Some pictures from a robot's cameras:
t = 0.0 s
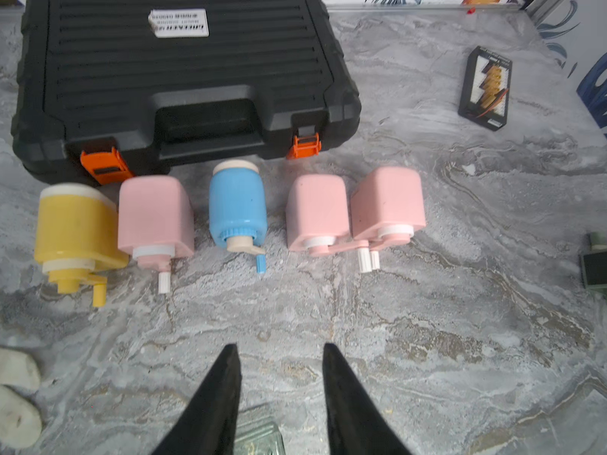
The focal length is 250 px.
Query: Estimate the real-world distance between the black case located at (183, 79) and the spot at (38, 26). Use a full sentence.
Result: Measured point to point, the black case located at (183, 79) and the spot at (38, 26) are 0.167 m apart.
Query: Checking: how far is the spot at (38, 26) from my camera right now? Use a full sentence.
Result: Measured from the camera, the spot at (38, 26) is 0.241 m away.
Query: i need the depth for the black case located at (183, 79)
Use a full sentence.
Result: The black case located at (183, 79) lies at roughly 0.257 m from the camera.
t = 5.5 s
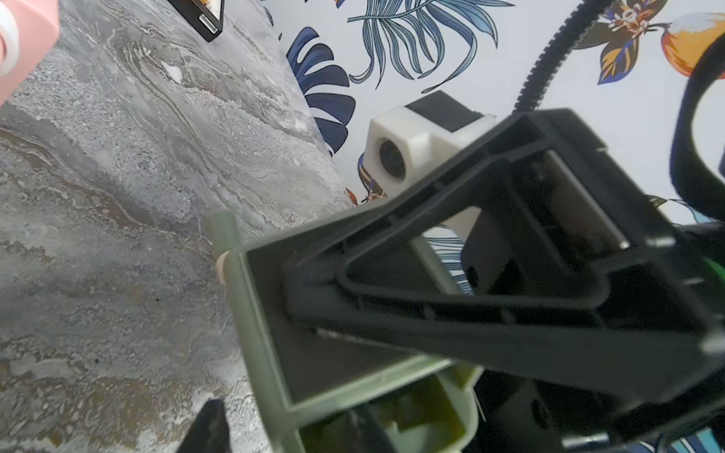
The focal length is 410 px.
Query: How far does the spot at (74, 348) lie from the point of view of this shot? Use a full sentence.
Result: The spot at (74, 348) is at a depth of 0.155 m.
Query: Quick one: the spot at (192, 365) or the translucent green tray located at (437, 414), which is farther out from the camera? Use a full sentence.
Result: Depth comparison of the translucent green tray located at (437, 414) and the spot at (192, 365): the farther is the spot at (192, 365).
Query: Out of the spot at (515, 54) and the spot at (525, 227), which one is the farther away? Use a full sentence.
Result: Comparing how far the spot at (515, 54) and the spot at (525, 227) are from the camera, the farther is the spot at (515, 54).
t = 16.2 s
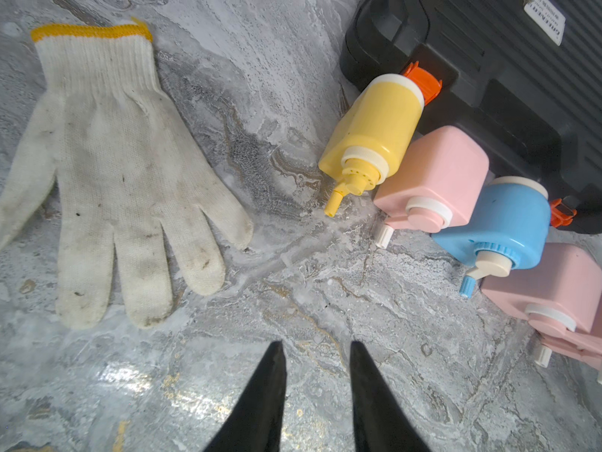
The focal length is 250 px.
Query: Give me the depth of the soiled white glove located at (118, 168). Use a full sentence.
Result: In camera coordinates, the soiled white glove located at (118, 168) has a depth of 0.191 m.
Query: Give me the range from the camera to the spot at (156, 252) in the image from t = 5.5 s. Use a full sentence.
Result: Measured from the camera, the spot at (156, 252) in the image from t = 5.5 s is 0.213 m away.
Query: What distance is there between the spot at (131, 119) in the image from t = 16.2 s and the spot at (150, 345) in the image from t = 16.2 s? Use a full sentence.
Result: Measured point to point, the spot at (131, 119) in the image from t = 16.2 s and the spot at (150, 345) in the image from t = 16.2 s are 0.156 m apart.
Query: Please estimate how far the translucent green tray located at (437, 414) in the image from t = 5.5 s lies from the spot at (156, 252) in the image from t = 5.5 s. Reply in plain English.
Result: Straight-line distance, the translucent green tray located at (437, 414) in the image from t = 5.5 s to the spot at (156, 252) in the image from t = 5.5 s: 0.167 m.
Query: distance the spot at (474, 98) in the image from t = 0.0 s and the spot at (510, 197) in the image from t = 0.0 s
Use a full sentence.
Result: The 3D distance between the spot at (474, 98) in the image from t = 0.0 s and the spot at (510, 197) in the image from t = 0.0 s comes to 0.156 m.
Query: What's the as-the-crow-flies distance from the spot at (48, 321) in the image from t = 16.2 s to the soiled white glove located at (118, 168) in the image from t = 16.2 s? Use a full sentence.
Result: The 3D distance between the spot at (48, 321) in the image from t = 16.2 s and the soiled white glove located at (118, 168) in the image from t = 16.2 s comes to 0.106 m.
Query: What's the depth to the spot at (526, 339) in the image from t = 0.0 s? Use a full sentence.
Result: From the lens, the spot at (526, 339) in the image from t = 0.0 s is about 0.346 m away.
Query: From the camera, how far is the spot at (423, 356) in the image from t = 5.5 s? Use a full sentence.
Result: The z-distance from the camera to the spot at (423, 356) in the image from t = 5.5 s is 0.101 m.
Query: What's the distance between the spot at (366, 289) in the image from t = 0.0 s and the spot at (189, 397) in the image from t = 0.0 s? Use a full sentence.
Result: The distance from the spot at (366, 289) in the image from t = 0.0 s to the spot at (189, 397) in the image from t = 0.0 s is 0.219 m.
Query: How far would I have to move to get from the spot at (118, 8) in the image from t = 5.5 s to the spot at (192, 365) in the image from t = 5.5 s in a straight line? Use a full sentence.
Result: Taking depth into account, the spot at (118, 8) in the image from t = 5.5 s and the spot at (192, 365) in the image from t = 5.5 s are 0.240 m apart.
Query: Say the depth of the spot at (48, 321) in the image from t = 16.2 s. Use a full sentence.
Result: Looking through the camera, the spot at (48, 321) in the image from t = 16.2 s is about 0.184 m away.
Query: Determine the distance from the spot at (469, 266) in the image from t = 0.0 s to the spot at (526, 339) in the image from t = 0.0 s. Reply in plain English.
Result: Straight-line distance, the spot at (469, 266) in the image from t = 0.0 s to the spot at (526, 339) in the image from t = 0.0 s: 0.100 m.
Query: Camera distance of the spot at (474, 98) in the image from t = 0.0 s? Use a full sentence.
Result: From where the picture was taken, the spot at (474, 98) in the image from t = 0.0 s is about 0.424 m away.
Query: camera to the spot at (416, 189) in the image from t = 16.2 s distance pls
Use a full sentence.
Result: From the lens, the spot at (416, 189) in the image from t = 16.2 s is about 0.186 m away.
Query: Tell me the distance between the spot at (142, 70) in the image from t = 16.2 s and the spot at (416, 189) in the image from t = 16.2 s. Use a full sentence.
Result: Going straight from the spot at (142, 70) in the image from t = 16.2 s to the spot at (416, 189) in the image from t = 16.2 s covers 0.229 m.
